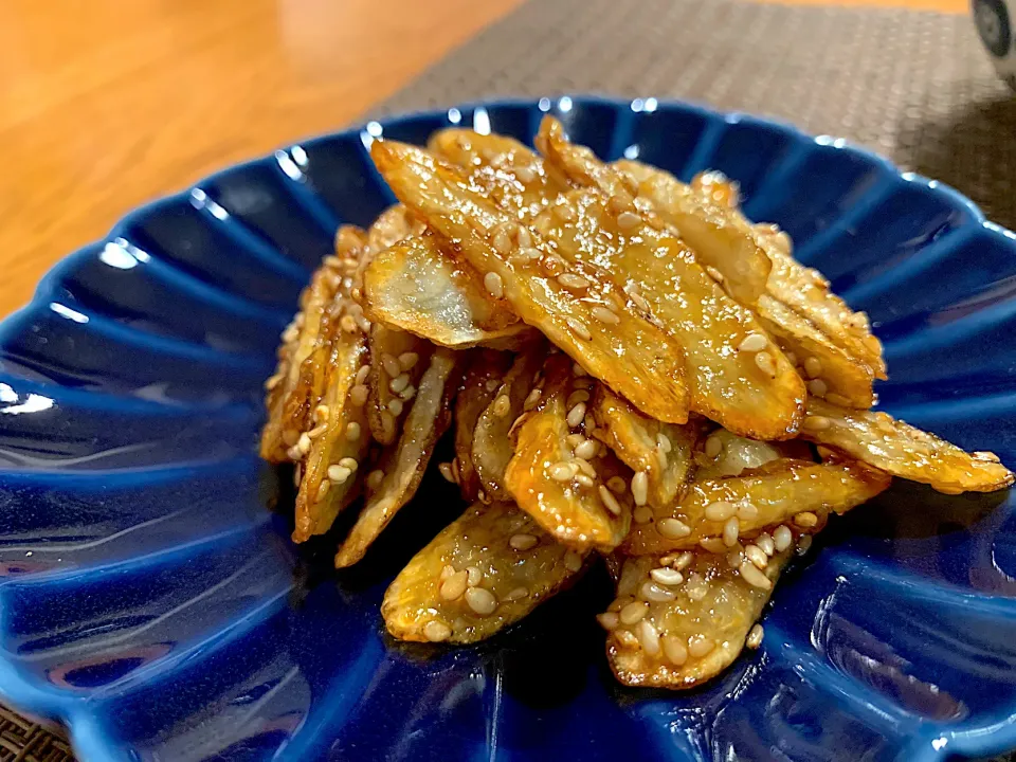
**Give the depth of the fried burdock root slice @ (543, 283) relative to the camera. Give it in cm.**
approximately 12.7 cm

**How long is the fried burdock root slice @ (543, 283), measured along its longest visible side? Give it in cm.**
approximately 4.6 cm

